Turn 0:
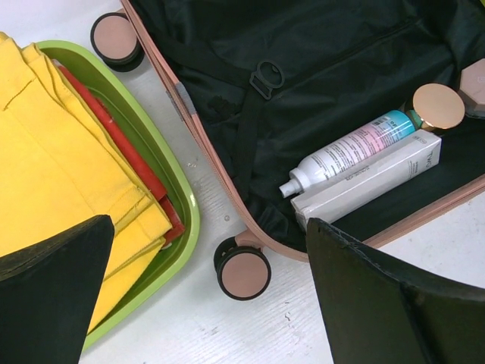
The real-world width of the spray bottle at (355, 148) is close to 1.3 in.
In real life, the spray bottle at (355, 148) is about 6.2 in long.
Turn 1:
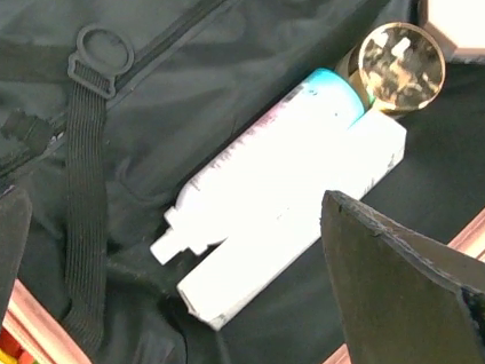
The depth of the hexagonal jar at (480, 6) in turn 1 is 12.7 in.
